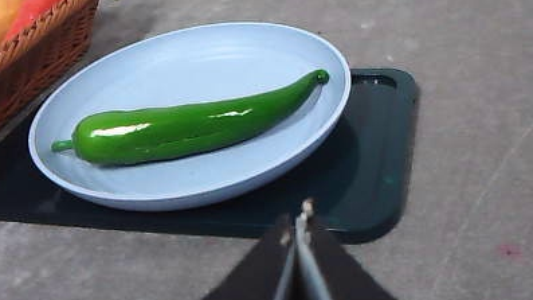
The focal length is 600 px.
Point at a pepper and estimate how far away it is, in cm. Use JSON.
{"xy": [147, 135], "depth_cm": 35.3}
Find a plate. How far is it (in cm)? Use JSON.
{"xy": [236, 58], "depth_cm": 45.8}
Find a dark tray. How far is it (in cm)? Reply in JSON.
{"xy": [356, 175], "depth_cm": 33.7}
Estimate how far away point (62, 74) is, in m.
0.498
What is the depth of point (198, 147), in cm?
36.1
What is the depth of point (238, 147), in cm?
37.2
